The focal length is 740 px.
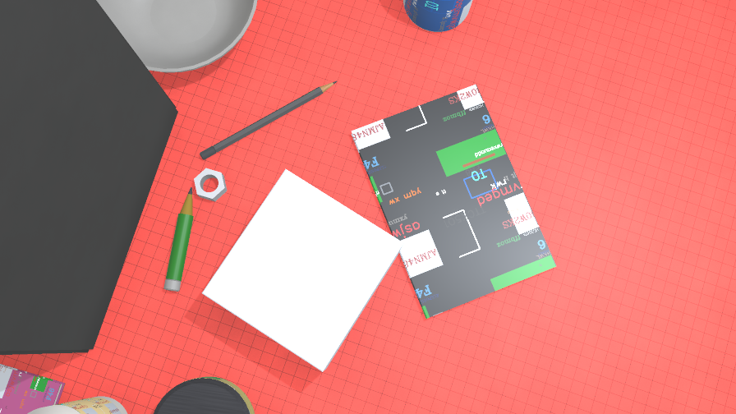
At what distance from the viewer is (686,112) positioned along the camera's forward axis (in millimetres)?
707

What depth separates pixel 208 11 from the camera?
713 mm

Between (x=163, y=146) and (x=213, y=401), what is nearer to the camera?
(x=213, y=401)

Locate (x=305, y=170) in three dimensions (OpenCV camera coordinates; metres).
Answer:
(-0.058, -0.034, 0.690)

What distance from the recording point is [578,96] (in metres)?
0.708

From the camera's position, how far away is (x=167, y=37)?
0.707 metres

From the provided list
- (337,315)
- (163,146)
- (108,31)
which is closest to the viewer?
(108,31)

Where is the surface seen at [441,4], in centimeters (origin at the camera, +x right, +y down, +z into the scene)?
(6.6, -18.0, 65.6)

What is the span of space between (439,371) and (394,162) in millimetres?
194

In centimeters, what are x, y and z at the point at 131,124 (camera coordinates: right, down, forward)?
(-19.1, -6.7, 59.4)

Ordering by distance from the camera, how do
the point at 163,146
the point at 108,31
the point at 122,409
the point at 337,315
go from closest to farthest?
the point at 108,31 < the point at 337,315 < the point at 122,409 < the point at 163,146

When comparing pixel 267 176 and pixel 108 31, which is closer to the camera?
pixel 108 31

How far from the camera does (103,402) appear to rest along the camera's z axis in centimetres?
61.8

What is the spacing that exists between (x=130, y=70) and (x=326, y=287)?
226 mm

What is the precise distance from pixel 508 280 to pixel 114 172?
35.1cm

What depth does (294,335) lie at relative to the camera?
0.583 m

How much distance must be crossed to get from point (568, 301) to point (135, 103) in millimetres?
414

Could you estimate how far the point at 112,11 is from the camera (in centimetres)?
69.1

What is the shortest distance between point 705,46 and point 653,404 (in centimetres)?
34.8

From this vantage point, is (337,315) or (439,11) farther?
(439,11)

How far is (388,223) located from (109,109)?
0.870 feet

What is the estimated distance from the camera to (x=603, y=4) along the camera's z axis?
0.726 metres

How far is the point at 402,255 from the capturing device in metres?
0.665
